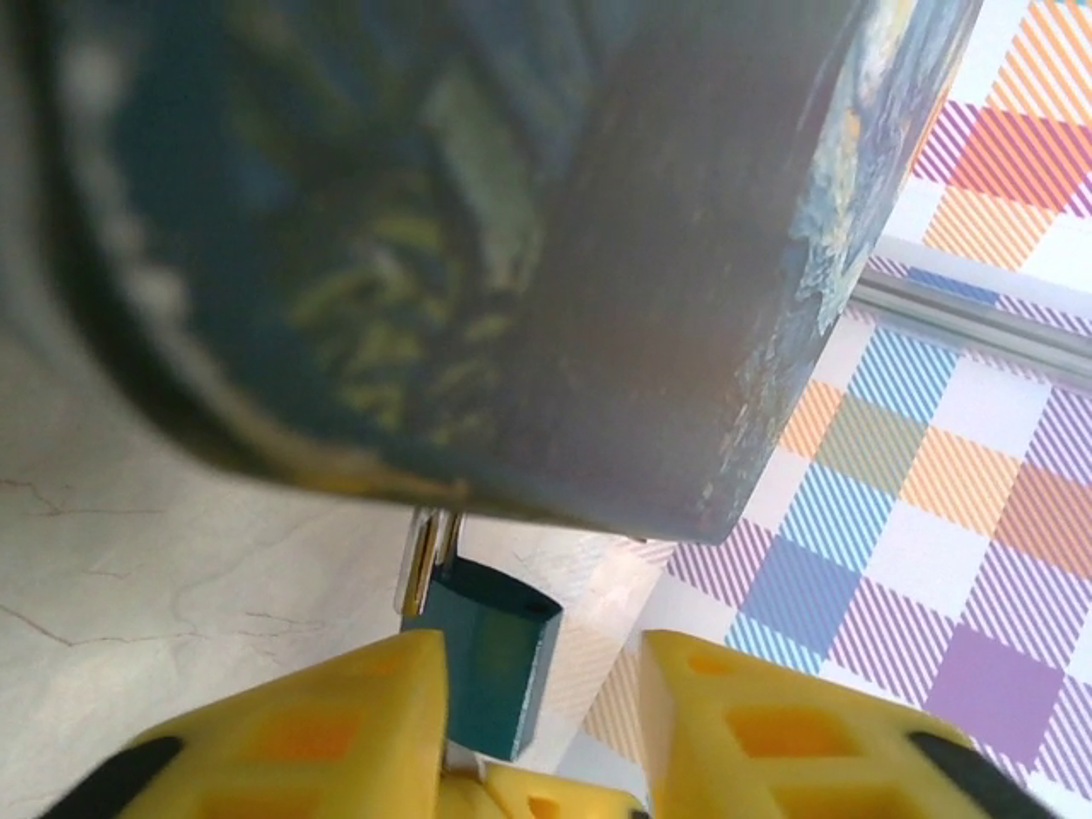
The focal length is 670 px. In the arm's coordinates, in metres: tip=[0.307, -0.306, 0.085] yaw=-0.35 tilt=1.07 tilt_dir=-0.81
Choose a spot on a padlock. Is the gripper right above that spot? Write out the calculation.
Padlock: at (499, 623)
Spot straight below the gripper: (471, 623)
Gap right in the picture ≈ 0.003 m
Gap up in the picture ≈ -0.003 m
Picture right, in the arm's axes = (cos(yaw), sin(yaw)) = (cos(-0.35), sin(-0.35)) = (0.939, -0.343)
Picture up, in the arm's axes = (-sin(yaw), cos(yaw)) = (0.343, 0.939)
Move = gap right · picture right + gap up · picture up = 0.003 · (0.939, -0.343) + (-0.003) · (0.343, 0.939) = (0.002, -0.004) m
Goal = tip + move = (0.307, -0.306) + (0.002, -0.004) = (0.309, -0.310) m
Distance to move = √(0.002² + (-0.004)²) = 0.004 m
Lined up (within 0.02 m)? 0.004 < 0.02, so yes
